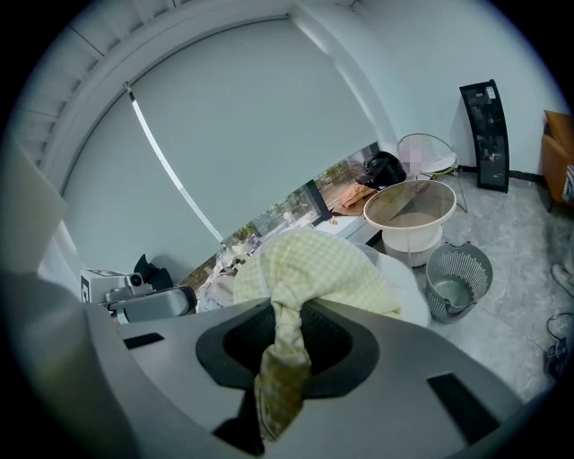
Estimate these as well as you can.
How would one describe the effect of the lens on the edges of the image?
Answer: Curved fisheye distortion with dark corners
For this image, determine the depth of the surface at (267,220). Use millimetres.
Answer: 1492 mm.
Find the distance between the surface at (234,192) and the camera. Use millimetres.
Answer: 927 mm.
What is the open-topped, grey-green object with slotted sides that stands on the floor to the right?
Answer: Basket
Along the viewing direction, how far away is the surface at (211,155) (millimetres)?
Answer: 814 mm.
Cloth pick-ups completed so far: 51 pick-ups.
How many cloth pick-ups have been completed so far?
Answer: 51 pick-ups
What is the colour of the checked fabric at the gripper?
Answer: The checked fabric is pale yellow.
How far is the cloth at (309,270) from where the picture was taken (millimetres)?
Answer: 104 mm.
